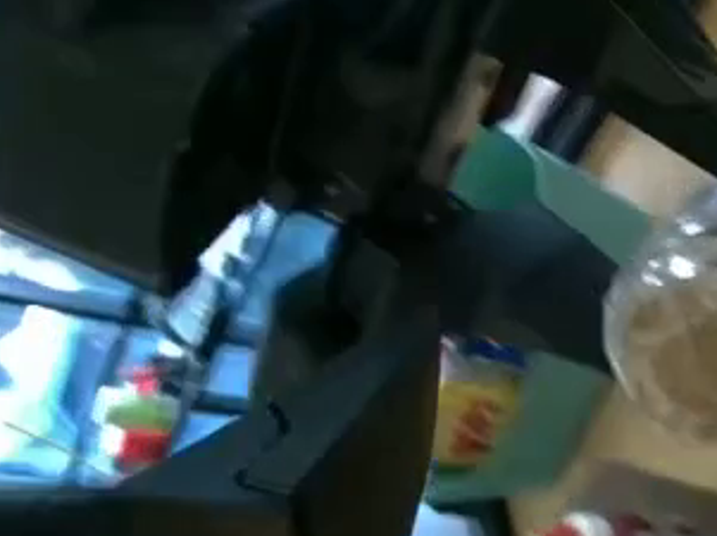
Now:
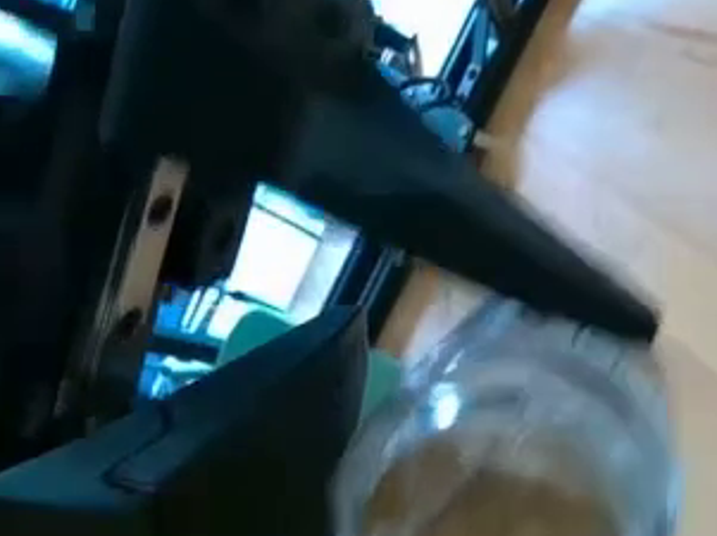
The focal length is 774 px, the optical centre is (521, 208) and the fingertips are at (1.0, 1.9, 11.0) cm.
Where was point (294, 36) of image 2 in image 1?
out of view
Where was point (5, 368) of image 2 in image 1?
[381, 175]
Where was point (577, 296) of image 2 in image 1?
out of view
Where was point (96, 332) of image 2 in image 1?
[433, 153]
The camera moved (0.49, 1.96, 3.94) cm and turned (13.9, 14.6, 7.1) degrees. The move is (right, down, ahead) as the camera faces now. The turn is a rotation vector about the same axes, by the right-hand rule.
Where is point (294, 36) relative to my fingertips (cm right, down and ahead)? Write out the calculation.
Match in image 1: out of view, so can't triangulate
Estimated depth ~ 11.5 cm
Right of the camera = (x - centre x) * depth / focal length = (294 - 521) * 11.5 / 774 = -3.4 cm
Down from the camera = (y - centre y) * depth / focal length = (36 - 208) * 11.5 / 774 = -2.6 cm
From the fingertips = (right, down, depth) - fingertips = (-3.4, -2.6, 11.5) - (1.0, 1.9, 11.0) = (-4.4, -4.5, 0.5) cm
Is that point where the fingertips would close? no
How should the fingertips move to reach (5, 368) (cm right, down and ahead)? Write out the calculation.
Match in image 1: (381, 175)
Lens distortion: small
Without the rotation = (381, 175) rotated by (-13.9, -14.6, -7.1) degrees = (165, 404)
Parallax in x = 165 - 5 = 160 px
Pixels from centre = 165 - 521 = -356 px
Depth = (focal length * move right - pixels from centre * move ahead) / parallax = (774 * 0.49 - (-356) * 3.94) / 160 = (379.26 - (-1402.64)) / 160 = 1781.9 / 160 = 11.1 cm
Right of the camera = (x - centre x) * depth / focal length = (5 - 521) * 11.1 / 774 = -7.4 cm
Down from the camera = (y - centre y) * depth / focal length = (368 - 208) * 11.1 / 774 = 2.3 cm
From the fingertips = (right, down, depth) - fingertips = (-7.4, 2.3, 11.1) - (1.0, 1.9, 11.0) = (-8.4, 0.4, 0.1) cm
Is that point where the fingertips would close? no
